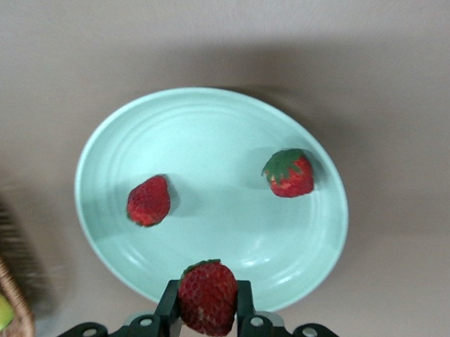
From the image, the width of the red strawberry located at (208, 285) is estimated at 2.8 centimetres.
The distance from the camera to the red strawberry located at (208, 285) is 14.4 centimetres.
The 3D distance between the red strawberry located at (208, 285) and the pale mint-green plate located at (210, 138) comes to 10.4 centimetres.
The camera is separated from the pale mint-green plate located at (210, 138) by 21.2 centimetres.
